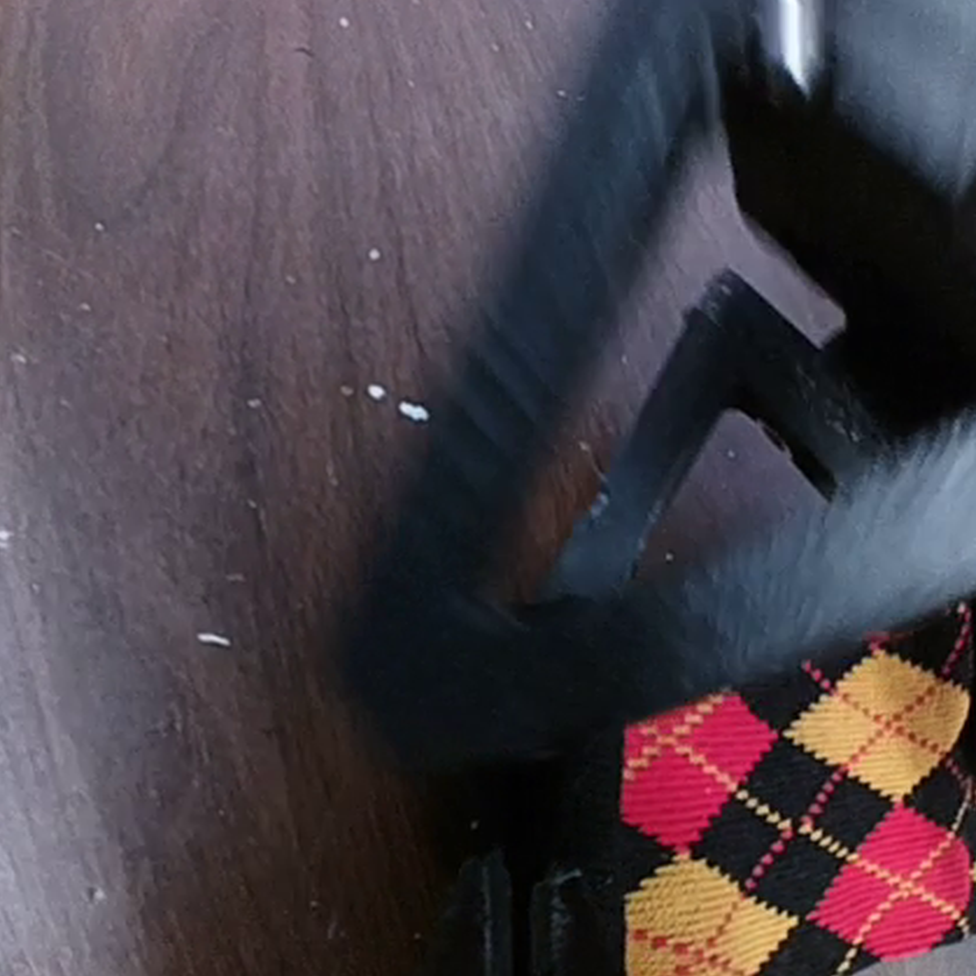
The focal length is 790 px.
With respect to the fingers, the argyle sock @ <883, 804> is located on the right.
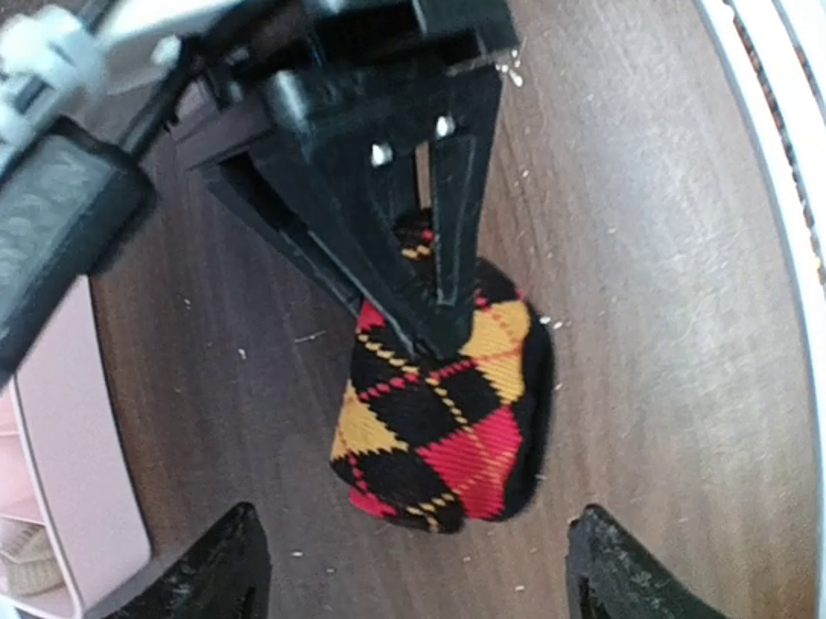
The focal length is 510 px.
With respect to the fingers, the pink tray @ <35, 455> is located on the left.
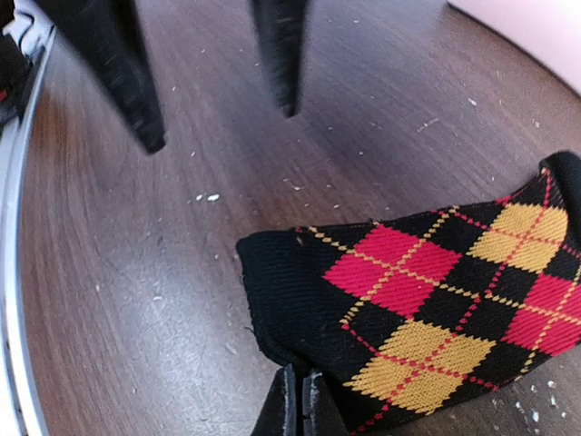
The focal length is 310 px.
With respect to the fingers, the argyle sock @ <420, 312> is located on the right.
